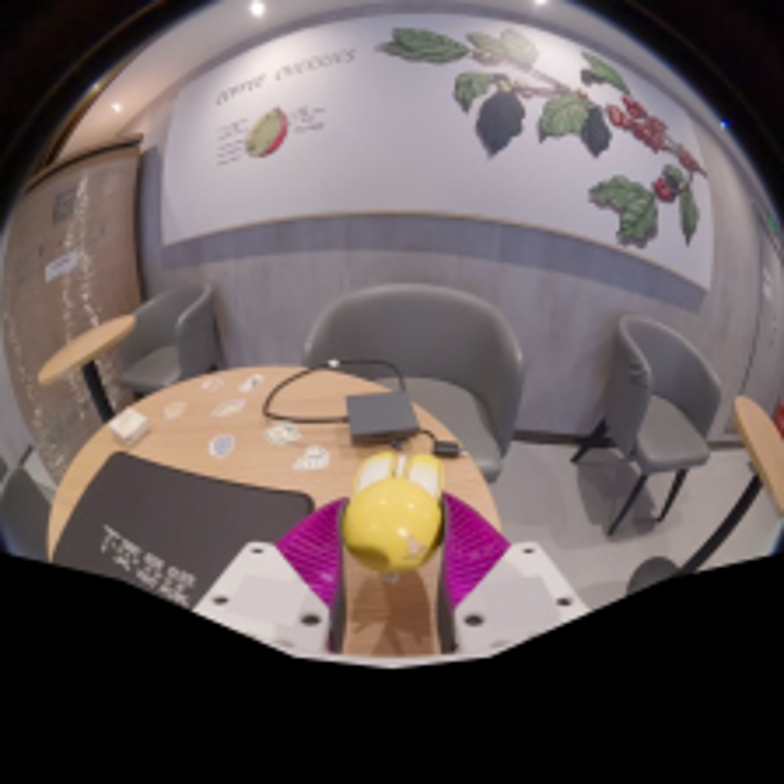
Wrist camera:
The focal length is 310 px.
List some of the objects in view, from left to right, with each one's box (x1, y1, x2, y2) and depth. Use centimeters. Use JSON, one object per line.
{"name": "round wooden table", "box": [49, 368, 500, 658], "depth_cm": 16.9}
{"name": "gray chair", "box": [119, 284, 217, 396], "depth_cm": 149.5}
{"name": "paper sticker", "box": [164, 402, 186, 420], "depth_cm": 36.6}
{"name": "paper sticker", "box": [210, 434, 234, 458], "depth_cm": 31.6}
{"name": "paper sticker", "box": [210, 399, 245, 416], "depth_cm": 38.1}
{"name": "paper sticker", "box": [266, 424, 301, 448], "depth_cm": 33.9}
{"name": "paper sticker", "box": [294, 444, 329, 472], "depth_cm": 30.8}
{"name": "gray chair", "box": [304, 284, 525, 483], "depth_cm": 106.9}
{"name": "black external drive", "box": [346, 392, 420, 444], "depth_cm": 32.7}

